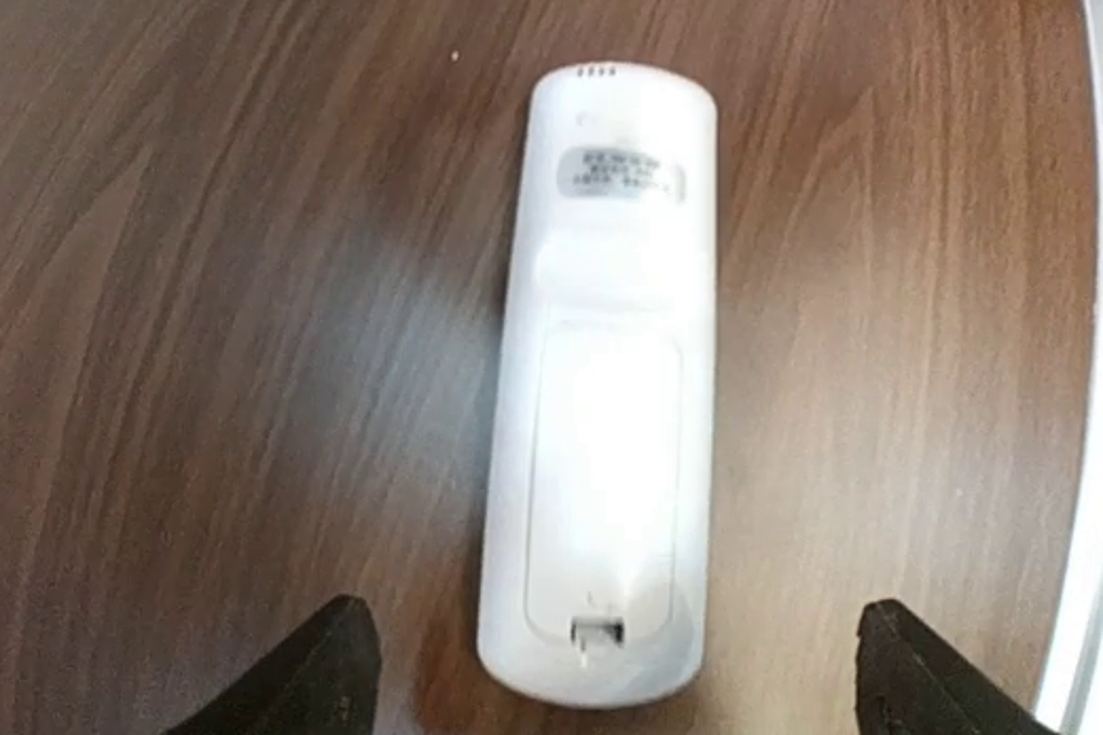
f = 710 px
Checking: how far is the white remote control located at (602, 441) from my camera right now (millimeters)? 131
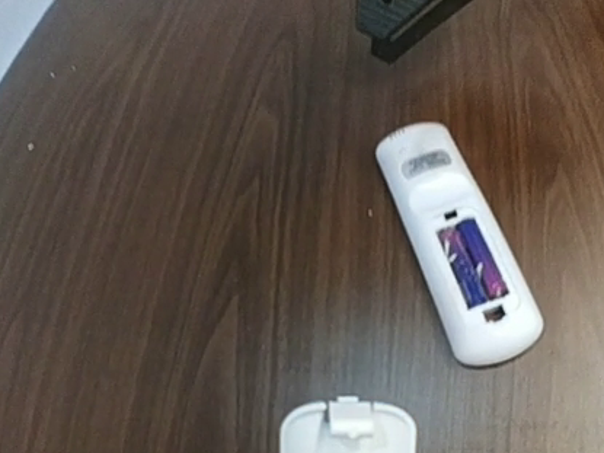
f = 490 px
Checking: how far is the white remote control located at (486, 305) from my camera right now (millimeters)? 219
